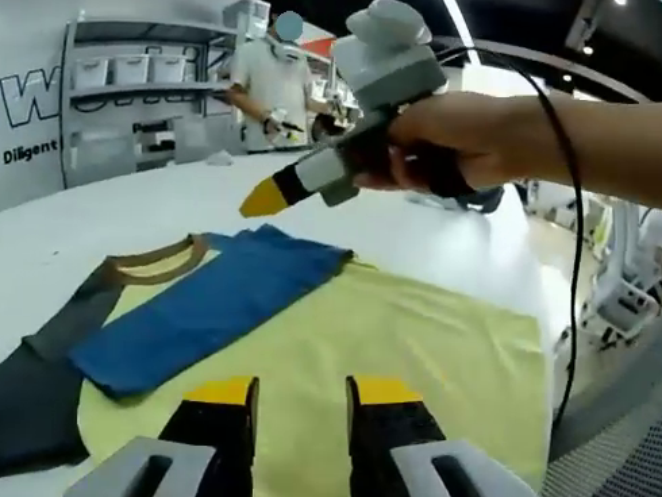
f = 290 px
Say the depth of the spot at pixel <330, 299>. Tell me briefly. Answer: Estimated at 28.1 centimeters.
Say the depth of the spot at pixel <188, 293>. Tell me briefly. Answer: Estimated at 25.1 centimeters.
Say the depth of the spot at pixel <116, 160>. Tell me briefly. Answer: Estimated at 140.0 centimeters.
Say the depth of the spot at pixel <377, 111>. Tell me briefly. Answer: Estimated at 17.3 centimeters.
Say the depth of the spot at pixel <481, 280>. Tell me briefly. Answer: Estimated at 34.7 centimeters.
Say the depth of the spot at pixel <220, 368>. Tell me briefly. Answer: Estimated at 18.0 centimeters.
